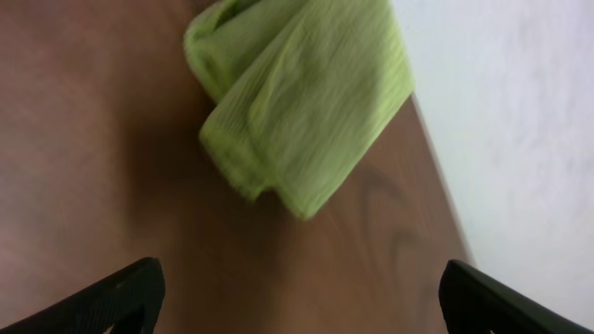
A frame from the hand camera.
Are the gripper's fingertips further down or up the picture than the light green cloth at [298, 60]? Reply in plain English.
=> In the picture, the gripper's fingertips appear further down.
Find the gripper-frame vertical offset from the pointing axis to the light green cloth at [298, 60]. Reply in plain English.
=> The gripper's vertical error to the light green cloth at [298, 60], expressed in its own frame, is 0.053 m up.
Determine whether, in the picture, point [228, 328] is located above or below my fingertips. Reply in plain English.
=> Point [228, 328] appears below the fingertips in the picture.
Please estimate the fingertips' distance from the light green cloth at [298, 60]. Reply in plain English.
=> Distance from the claw tips to the light green cloth at [298, 60] is estimated at 0.106 m.
